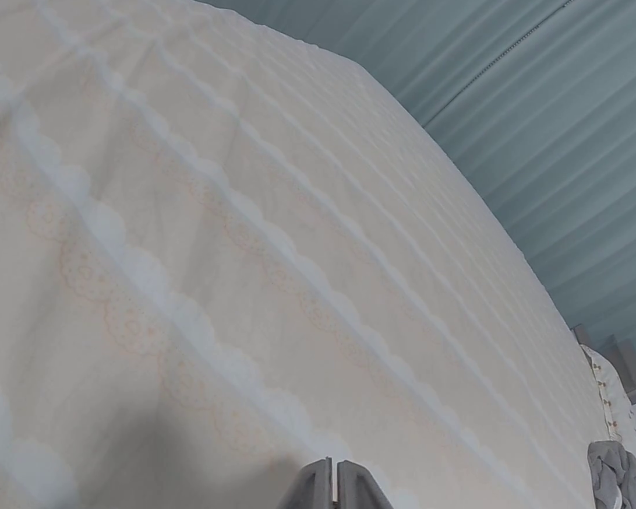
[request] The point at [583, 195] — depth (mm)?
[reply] 1054
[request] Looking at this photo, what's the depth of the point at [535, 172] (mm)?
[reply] 1130
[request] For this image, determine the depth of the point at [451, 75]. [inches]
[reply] 45.4
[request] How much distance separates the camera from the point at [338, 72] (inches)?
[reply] 26.3
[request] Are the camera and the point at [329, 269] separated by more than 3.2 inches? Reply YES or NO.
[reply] YES
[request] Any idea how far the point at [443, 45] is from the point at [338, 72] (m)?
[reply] 0.804
